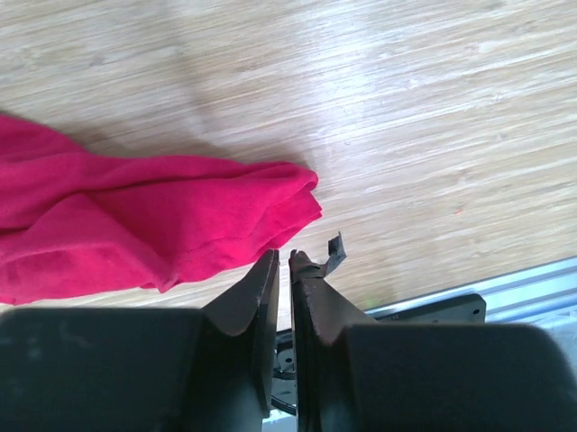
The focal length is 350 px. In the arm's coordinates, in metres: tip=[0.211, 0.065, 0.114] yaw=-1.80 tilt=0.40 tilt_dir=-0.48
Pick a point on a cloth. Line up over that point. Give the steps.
Cloth: pixel (93, 224)
Spot straight below the gripper: (273, 190)
Offset right in the picture ≈ -0.097 m
Offset up in the picture ≈ -0.007 m
Picture right, in the arm's axes = (cos(yaw), sin(yaw)) = (cos(-1.80), sin(-1.80)) = (-0.227, -0.974)
Picture up, in the arm's axes = (-sin(yaw), cos(yaw)) = (0.974, -0.227)
Move = offset right * picture right + offset up * picture up = -0.097 * (-0.227, -0.974) + (-0.007) * (0.974, -0.227) = (0.015, 0.096) m
Target = tip + move = (0.211, 0.065) + (0.015, 0.096) = (0.226, 0.161) m
Length of the move = sqrt(0.015^2 + 0.096^2) = 0.097 m
Lined up to begin with (within 0.02 m)? 0.097 >= 0.02, so no
